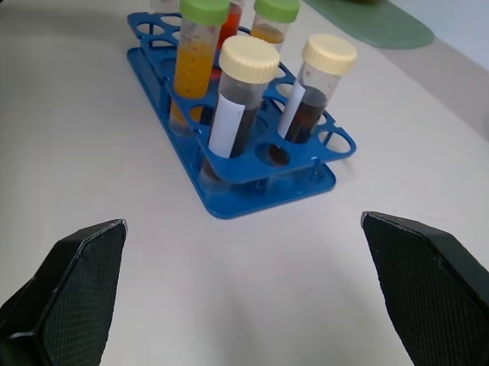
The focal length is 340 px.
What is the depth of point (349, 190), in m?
0.310
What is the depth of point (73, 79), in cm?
33.3
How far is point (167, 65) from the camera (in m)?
0.303
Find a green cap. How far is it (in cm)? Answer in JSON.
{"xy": [213, 16], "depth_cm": 22.6}
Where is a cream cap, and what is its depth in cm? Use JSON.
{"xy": [248, 59], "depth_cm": 18.6}
